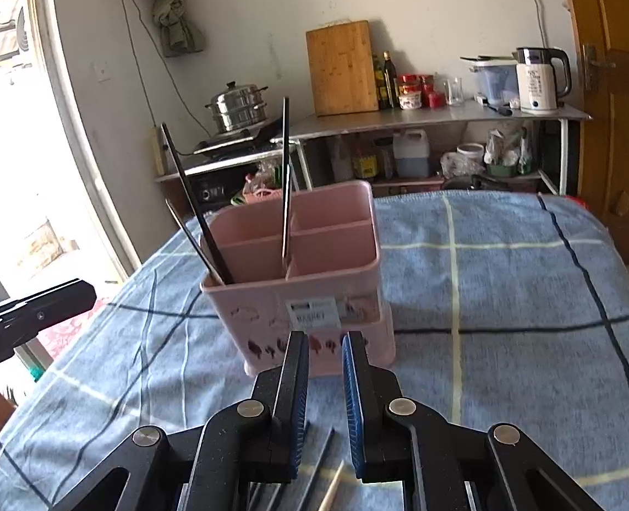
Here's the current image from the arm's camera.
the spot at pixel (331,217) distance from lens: 31 cm
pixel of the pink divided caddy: (313,311)
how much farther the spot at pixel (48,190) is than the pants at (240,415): can't see any pants
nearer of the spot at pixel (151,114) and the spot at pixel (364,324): the spot at pixel (364,324)
